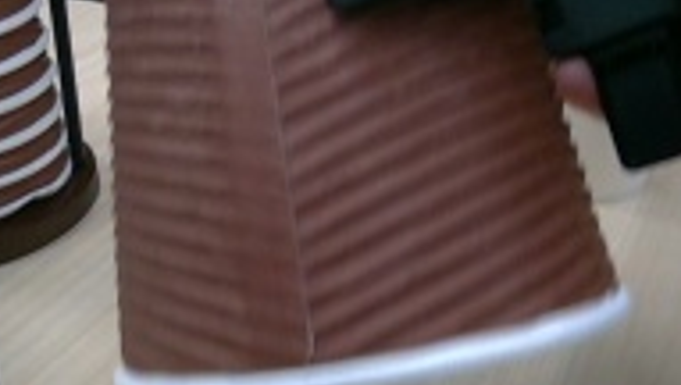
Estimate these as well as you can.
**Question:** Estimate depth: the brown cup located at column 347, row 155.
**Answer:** I'd say 8.8 centimetres.

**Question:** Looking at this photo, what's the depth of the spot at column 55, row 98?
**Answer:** The camera is 30.6 centimetres from the spot at column 55, row 98.

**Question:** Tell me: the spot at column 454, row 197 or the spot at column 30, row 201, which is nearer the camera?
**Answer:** The spot at column 454, row 197 is nearer the lens.

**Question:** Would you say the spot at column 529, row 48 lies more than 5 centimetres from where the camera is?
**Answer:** yes

